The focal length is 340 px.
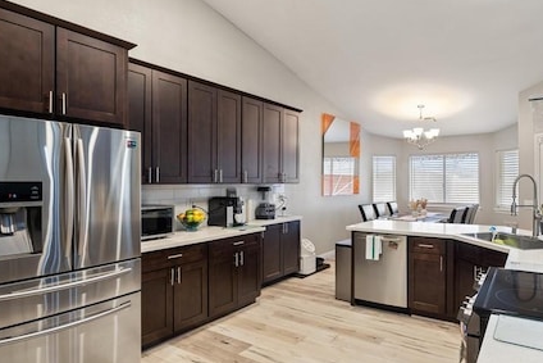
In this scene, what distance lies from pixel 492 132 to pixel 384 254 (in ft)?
17.1

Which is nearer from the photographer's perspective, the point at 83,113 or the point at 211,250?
the point at 83,113

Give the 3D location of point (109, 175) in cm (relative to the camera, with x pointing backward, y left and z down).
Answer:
(-238, 102, -4)

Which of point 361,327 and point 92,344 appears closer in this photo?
point 92,344

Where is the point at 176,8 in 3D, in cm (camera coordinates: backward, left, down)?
(-386, 99, -186)

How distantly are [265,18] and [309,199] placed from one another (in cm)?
275

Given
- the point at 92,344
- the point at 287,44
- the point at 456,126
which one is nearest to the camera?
the point at 92,344

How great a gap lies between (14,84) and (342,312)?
10.5 feet

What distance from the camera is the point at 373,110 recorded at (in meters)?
6.14

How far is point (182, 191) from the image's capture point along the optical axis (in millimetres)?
3830

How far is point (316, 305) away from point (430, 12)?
3.36 metres

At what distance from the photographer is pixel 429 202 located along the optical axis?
767 centimetres

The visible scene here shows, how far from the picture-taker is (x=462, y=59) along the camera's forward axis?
4147 mm

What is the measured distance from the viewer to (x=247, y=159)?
13.8 ft

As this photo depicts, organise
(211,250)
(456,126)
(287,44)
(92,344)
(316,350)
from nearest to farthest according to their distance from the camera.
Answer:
(92,344), (316,350), (211,250), (287,44), (456,126)

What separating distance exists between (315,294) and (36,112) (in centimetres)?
321

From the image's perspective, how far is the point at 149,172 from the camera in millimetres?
3197

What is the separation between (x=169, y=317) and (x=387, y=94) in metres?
4.42

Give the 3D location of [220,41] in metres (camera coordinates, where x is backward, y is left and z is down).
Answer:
(-4.32, 0.59, -1.70)

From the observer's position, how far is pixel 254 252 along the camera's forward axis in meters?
3.82

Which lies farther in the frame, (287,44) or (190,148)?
(287,44)

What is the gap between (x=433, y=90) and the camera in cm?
508

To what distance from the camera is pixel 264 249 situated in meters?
4.31
